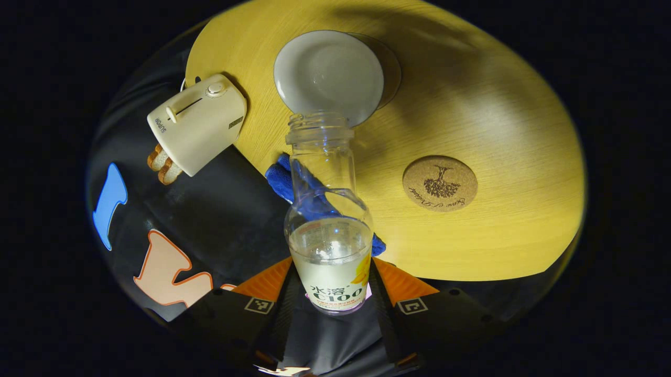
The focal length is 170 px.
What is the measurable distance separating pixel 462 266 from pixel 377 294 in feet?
1.168

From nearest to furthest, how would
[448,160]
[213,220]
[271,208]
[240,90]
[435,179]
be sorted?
[448,160] → [435,179] → [240,90] → [213,220] → [271,208]

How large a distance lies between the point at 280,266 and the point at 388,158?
162 mm

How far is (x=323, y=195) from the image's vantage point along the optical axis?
3.46 inches

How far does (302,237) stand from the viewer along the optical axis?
0.089 m

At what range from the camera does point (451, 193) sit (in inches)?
6.32

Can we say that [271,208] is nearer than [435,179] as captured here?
No

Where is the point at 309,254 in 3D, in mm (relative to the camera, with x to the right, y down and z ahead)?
(-15, 41, 88)

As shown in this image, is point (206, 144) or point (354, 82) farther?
point (206, 144)

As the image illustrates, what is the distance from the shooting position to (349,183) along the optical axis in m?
0.092

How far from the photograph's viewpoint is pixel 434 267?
0.349 meters

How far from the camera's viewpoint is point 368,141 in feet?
0.573

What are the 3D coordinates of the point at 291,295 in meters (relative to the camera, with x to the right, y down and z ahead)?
(-0.029, 0.078, 0.087)

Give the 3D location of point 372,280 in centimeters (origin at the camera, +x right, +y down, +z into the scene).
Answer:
(2.7, 7.4, 10.4)

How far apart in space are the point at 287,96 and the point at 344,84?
48mm

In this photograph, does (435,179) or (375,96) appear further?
(435,179)

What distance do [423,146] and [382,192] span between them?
4.17 inches

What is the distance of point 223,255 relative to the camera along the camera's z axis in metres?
0.322

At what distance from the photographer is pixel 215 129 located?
0.626ft

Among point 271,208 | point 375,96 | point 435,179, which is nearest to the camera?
point 375,96

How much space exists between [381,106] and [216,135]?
9.75 inches

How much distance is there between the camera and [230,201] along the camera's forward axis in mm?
371

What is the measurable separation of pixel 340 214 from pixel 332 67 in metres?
0.123
